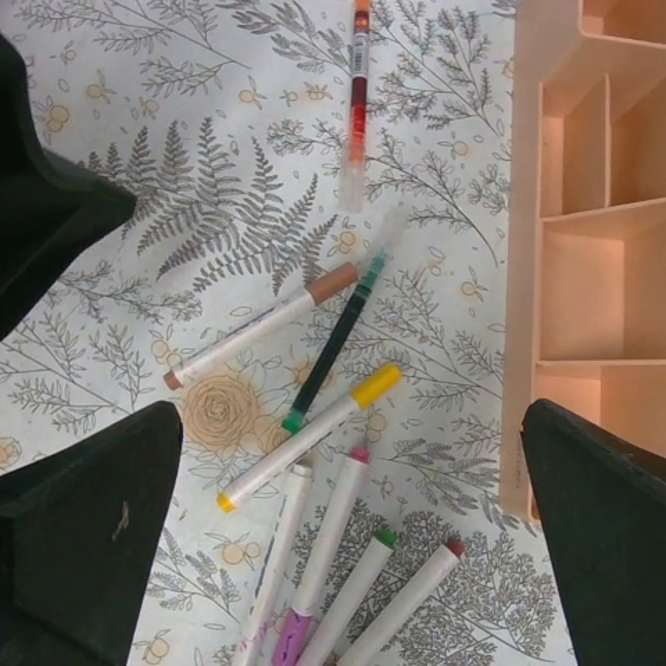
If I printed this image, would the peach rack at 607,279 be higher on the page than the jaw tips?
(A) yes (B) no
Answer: A
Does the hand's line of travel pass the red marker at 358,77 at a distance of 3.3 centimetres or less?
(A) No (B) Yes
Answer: A
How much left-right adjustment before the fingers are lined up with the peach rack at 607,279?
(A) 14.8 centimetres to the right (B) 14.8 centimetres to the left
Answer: A
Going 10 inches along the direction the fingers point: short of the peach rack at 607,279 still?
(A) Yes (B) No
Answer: B
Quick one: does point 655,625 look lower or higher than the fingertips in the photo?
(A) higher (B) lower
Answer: B
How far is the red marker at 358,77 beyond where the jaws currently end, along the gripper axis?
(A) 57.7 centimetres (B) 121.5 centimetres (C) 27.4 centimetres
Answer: C
